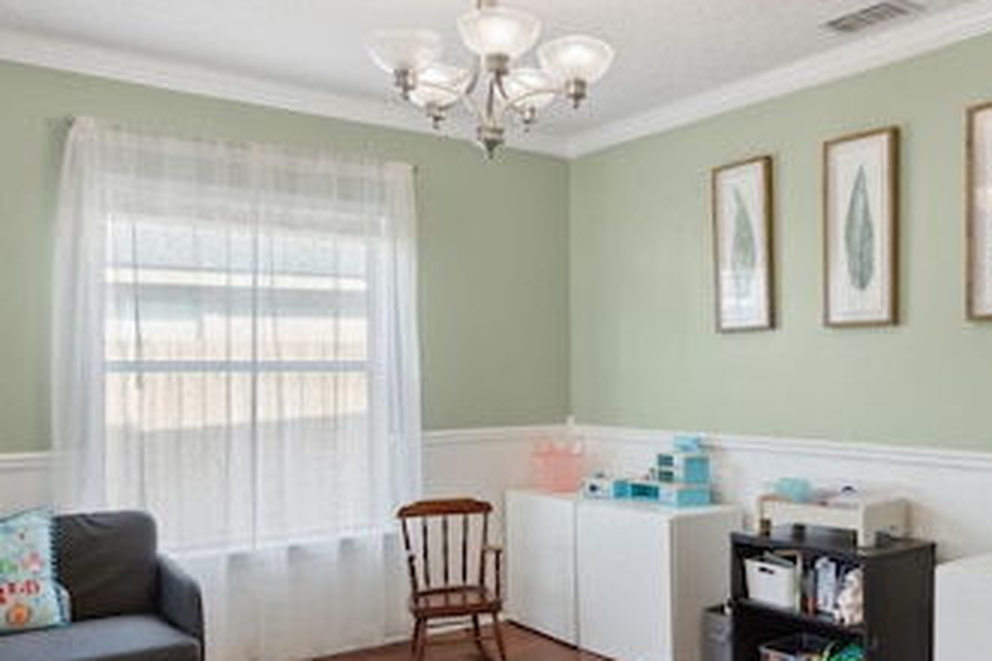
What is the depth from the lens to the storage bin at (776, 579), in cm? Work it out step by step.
Opposite edges: (744, 581), (801, 581)
Actual span across the line of sight ≈ 22.1 cm
Span in pixels = 801 − 744 = 57 px
Focal length ≈ 960 px
Distance = focal length × actual span ÷ span in pixels = 960 × 22.1 ÷ 57 = 372.2 cm
